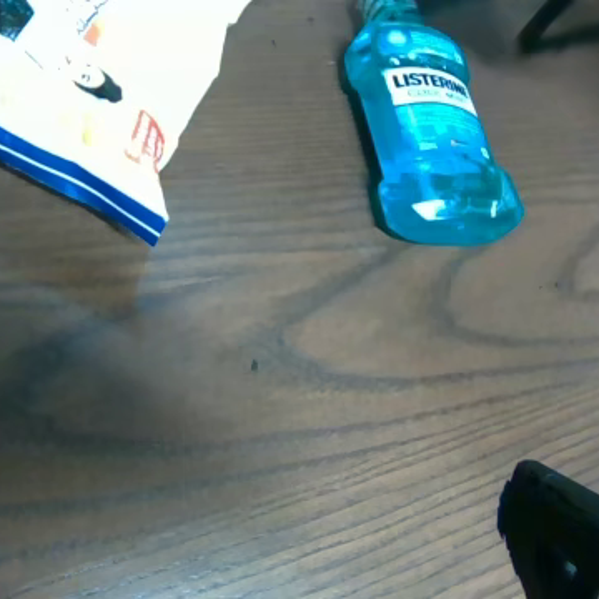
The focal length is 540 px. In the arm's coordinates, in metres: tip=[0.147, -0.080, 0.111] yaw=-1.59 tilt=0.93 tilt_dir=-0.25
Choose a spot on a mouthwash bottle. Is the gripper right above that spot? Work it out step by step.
Mouthwash bottle: at (423, 135)
Where the gripper would land: (145, 522)
Error right in the image ≈ 0.119 m
Error up in the image ≈ 0.181 m
Image right, in the arm's axes = (cos(yaw), sin(yaw)) = (cos(-1.59), sin(-1.59)) = (-0.019, -1.000)
Image up, in the arm's axes = (-sin(yaw), cos(yaw)) = (1.000, -0.019)
Move = error right × image right + error up × image up = 0.119 × (-0.019, -1.000) + 0.181 × (1.000, -0.019) = (0.179, -0.122) m
New position = tip + move = (0.147, -0.080) + (0.179, -0.122) = (0.326, -0.202) m
Length of the move = √(0.179² + (-0.122)²) = 0.217 m
Lined up (within 0.02 m)? 0.217 ≥ 0.02, so no
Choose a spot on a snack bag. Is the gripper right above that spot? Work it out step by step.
Snack bag: at (65, 100)
Where the gripper would land: (145, 522)
Error right in the image ≈ -0.050 m
Error up in the image ≈ 0.145 m
Image right, in the arm's axes = (cos(yaw), sin(yaw)) = (cos(-1.59), sin(-1.59)) = (-0.019, -1.000)
Image up, in the arm's axes = (-sin(yaw), cos(yaw)) = (1.000, -0.019)
Move = error right × image right + error up × image up = -0.050 × (-0.019, -1.000) + 0.145 × (1.000, -0.019) = (0.146, 0.047) m
New position = tip + move = (0.147, -0.080) + (0.146, 0.047) = (0.293, -0.033) m
Length of the move = √(0.146² + 0.047²) = 0.153 m
Lined up (within 0.02 m)? 0.153 ≥ 0.02, so no
